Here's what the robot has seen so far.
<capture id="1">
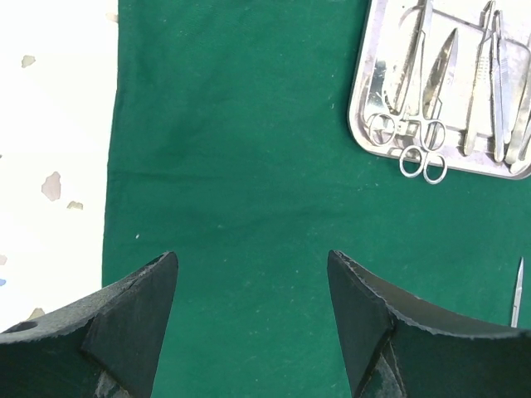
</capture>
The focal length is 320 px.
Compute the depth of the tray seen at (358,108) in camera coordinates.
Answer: Looks like 10.6 in.
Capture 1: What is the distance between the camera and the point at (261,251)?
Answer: The depth is 10.7 in.
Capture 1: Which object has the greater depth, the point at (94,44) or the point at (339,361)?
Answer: The point at (339,361) is further away.
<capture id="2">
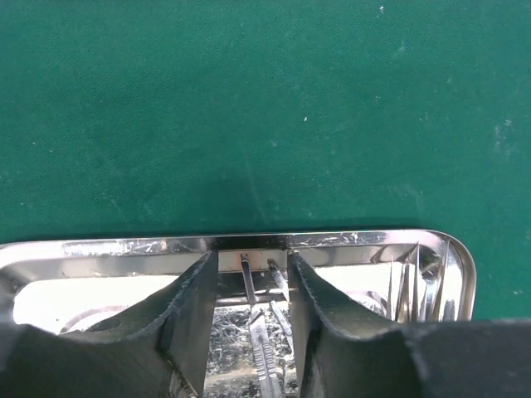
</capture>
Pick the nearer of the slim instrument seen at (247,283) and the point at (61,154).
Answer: Closer: the point at (61,154)
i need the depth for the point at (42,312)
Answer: 5.8 in.
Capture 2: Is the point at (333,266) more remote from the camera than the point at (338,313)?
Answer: Yes.
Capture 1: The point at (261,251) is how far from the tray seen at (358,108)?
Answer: They're about 5.7 in apart.
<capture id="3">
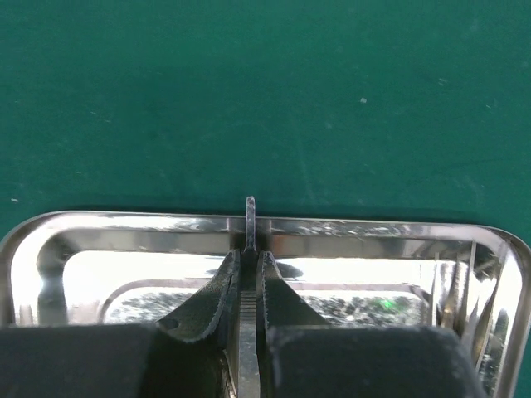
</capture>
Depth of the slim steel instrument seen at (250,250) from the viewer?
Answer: Estimated at 5.8 in.
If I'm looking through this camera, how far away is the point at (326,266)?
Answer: Somewhere near 6.1 in.
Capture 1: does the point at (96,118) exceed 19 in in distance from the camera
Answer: No.
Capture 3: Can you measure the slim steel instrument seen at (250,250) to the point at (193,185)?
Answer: I'd say 1.5 in.
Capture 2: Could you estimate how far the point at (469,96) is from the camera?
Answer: I'd estimate 6.2 in.
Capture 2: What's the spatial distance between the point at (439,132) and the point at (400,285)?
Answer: roughly 3.2 in
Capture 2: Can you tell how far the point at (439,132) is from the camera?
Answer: Somewhere near 6.3 in.
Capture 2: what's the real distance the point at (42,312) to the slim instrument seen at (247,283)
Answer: The distance is about 3.7 in.
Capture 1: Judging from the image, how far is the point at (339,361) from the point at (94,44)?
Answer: About 13.4 in apart.
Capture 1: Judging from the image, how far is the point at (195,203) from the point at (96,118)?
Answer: Around 3.5 in, point to point.
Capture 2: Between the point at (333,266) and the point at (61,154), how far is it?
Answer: My estimate is 5.3 in.
